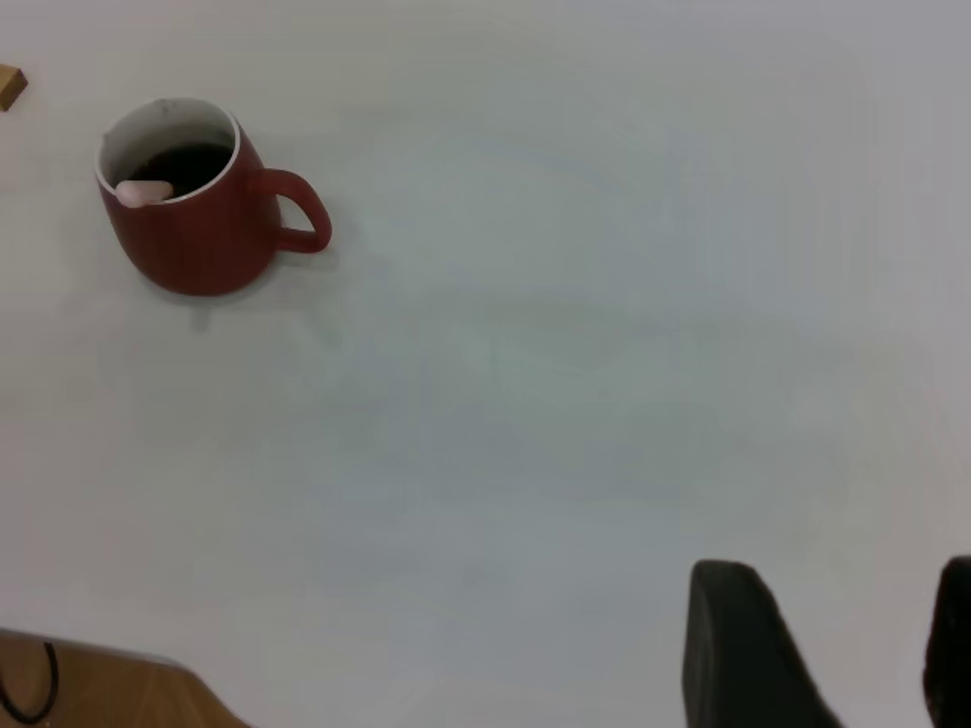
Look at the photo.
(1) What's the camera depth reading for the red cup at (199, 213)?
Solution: Approximately 514mm.
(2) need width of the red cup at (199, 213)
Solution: Something like 94mm.
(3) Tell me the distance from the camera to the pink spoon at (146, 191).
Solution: Somewhere near 518mm.
